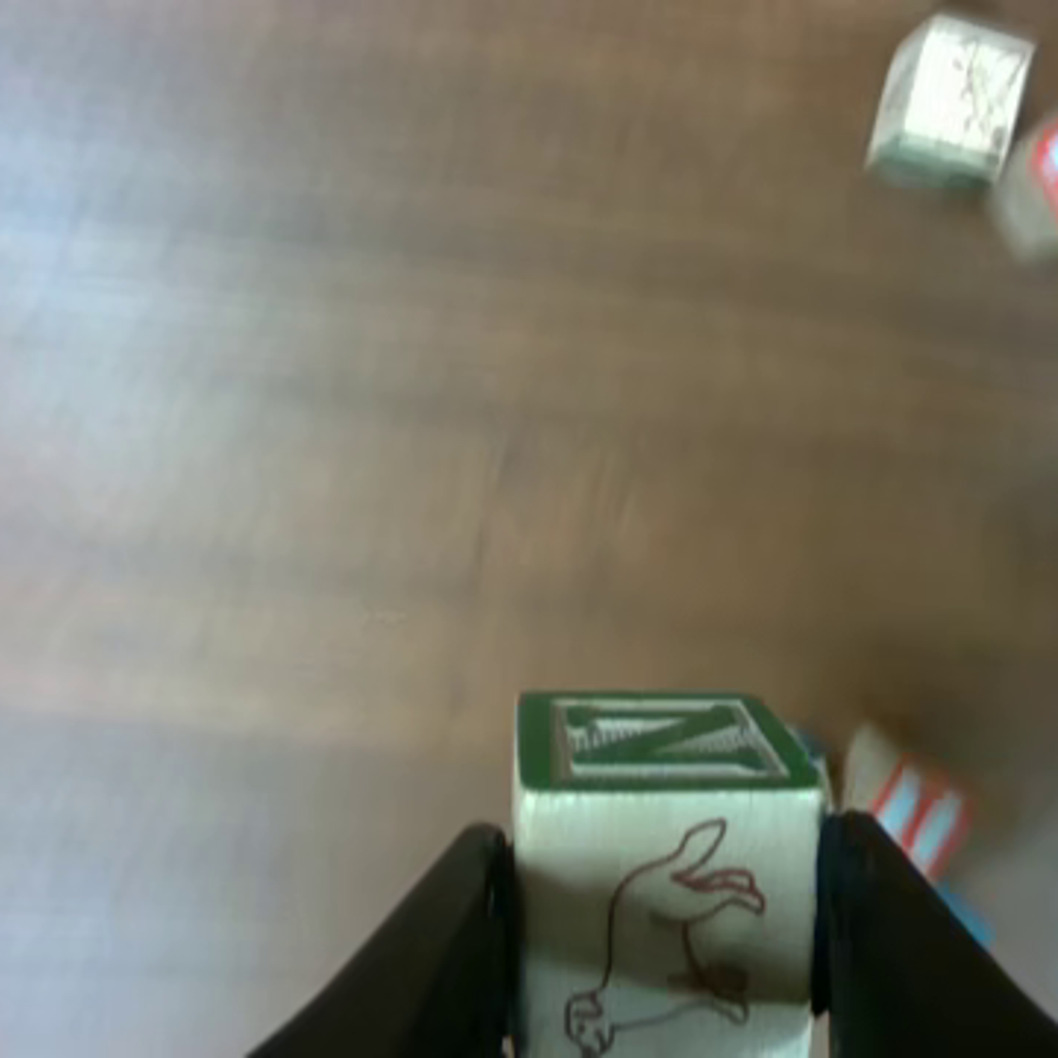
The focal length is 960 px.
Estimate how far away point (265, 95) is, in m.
0.256
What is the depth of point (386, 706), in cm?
28.7
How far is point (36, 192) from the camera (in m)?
0.253
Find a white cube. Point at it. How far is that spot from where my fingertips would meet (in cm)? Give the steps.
Where the fingertips would meet: pixel (663, 869), depth ≈ 9.5 cm
White cube: pixel (671, 789), depth ≈ 8.5 cm
Ahead = object depth - fingertip depth = 8.5 - 9.5 = -1.0 cm
Right of the fingertips ≈ 0.1 cm
Down from the fingertips ≈ -1.1 cm
Distance = sqrt(ahead^2 + right^2 + down^2) = sqrt((-1.0)^2 + 0.1^2 + (-1.1)^2) = 1.5 cm
